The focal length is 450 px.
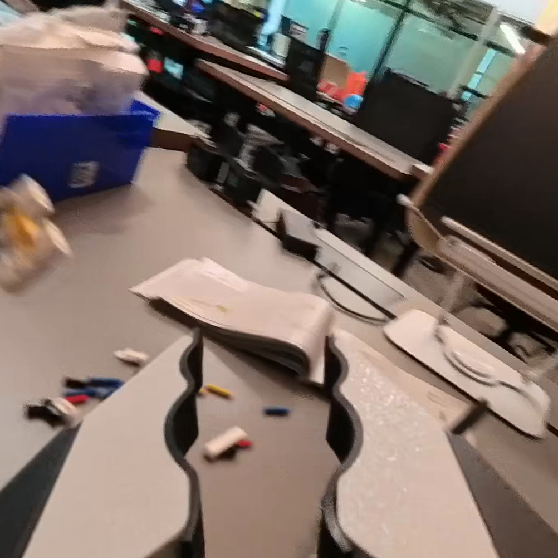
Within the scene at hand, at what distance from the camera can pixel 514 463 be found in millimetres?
446

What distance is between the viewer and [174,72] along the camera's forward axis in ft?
10.840

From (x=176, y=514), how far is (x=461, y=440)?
5.8 cm

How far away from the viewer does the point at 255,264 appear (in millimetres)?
624

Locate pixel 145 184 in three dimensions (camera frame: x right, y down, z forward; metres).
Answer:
(-0.203, -0.133, 0.717)

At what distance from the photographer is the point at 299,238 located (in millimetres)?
722

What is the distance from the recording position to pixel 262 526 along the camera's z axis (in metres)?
0.262

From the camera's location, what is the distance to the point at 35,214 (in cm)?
18.9

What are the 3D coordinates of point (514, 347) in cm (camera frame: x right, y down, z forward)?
(135.6, 41.4, 260.2)

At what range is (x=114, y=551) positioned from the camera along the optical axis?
0.197 ft

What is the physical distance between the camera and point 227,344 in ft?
1.403

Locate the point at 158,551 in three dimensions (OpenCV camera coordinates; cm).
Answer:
(-1.8, 4.1, 6.0)

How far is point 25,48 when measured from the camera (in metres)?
0.464
